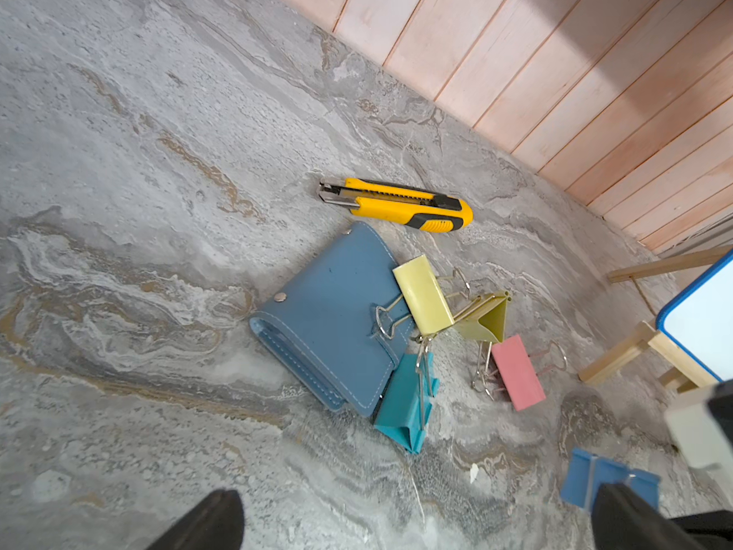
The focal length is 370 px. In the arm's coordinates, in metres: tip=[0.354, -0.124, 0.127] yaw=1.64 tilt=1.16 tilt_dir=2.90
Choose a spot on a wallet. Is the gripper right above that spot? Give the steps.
Wallet: at (314, 324)
Where the gripper would land: (274, 524)
Offset right in the picture ≈ -0.005 m, ignoring height (the point only appears right of the landing spot because of the viewpoint)
Offset up in the picture ≈ 0.086 m
Picture right, in the arm's axes = (cos(yaw), sin(yaw)) = (cos(1.64), sin(1.64)) = (-0.069, 0.998)
Picture up, in the arm's axes = (-sin(yaw), cos(yaw)) = (-0.998, -0.069)
Move = offset right × picture right + offset up × picture up = -0.005 × (-0.069, 0.998) + 0.086 × (-0.998, -0.069) = (-0.085, -0.011) m
New position = tip + move = (0.354, -0.124) + (-0.085, -0.011) = (0.269, -0.135) m
Length of the move = √((-0.085)² + (-0.011)²) = 0.086 m
Lined up (within 0.02 m)? 0.086 ≥ 0.02, so no
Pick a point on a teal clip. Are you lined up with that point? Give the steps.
Teal clip: at (400, 424)
Where the gripper would land: (274, 524)
Offset right in the picture ≈ 0.054 m
Offset up in the picture ≈ 0.047 m
Picture right, in the arm's axes = (cos(yaw), sin(yaw)) = (cos(1.64), sin(1.64)) = (-0.069, 0.998)
Picture up, in the arm's axes = (-sin(yaw), cos(yaw)) = (-0.998, -0.069)
Move = offset right × picture right + offset up × picture up = 0.054 × (-0.069, 0.998) + 0.047 × (-0.998, -0.069) = (-0.051, 0.051) m
New position = tip + move = (0.354, -0.124) + (-0.051, 0.051) = (0.303, -0.073) m
Length of the move = √((-0.051)² + 0.051²) = 0.072 m
Lined up (within 0.02 m)? 0.072 ≥ 0.02, so no
